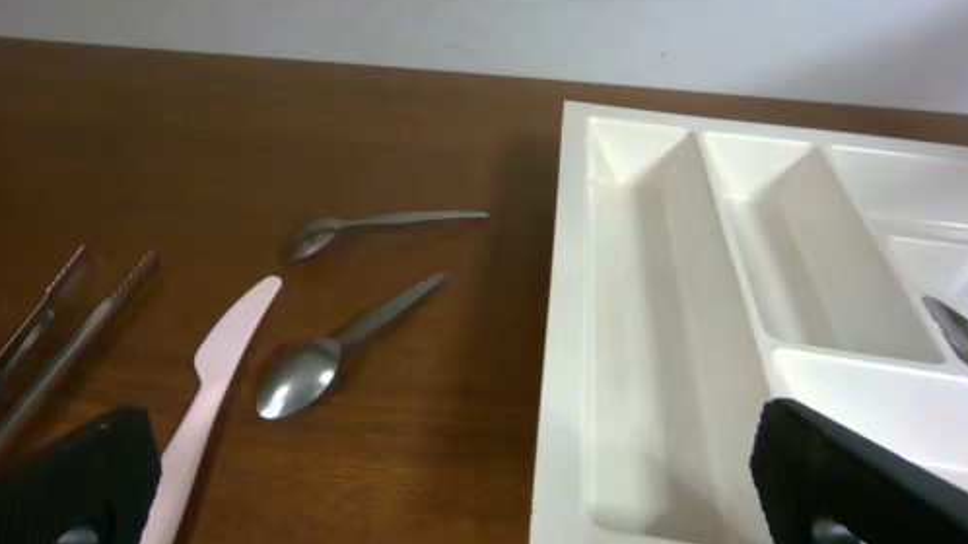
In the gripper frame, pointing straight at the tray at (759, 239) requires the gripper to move down.
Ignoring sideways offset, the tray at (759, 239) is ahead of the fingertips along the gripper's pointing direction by 29.5 cm.
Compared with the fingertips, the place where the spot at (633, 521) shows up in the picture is lower.
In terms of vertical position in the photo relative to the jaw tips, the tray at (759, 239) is further up.
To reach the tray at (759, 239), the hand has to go right.
